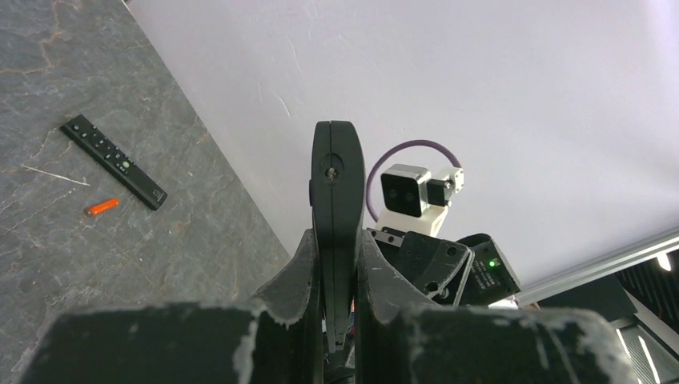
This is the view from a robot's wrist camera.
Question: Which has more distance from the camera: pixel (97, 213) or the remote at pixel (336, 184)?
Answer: pixel (97, 213)

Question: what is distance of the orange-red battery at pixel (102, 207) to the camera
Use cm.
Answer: approximately 41.8 centimetres

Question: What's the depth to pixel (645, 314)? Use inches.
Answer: approximately 144.2 inches

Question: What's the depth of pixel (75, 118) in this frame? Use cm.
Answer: approximately 43.2 centimetres

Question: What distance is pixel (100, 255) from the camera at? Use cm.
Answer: approximately 39.2 centimetres

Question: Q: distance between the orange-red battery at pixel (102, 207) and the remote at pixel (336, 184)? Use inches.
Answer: approximately 17.2 inches

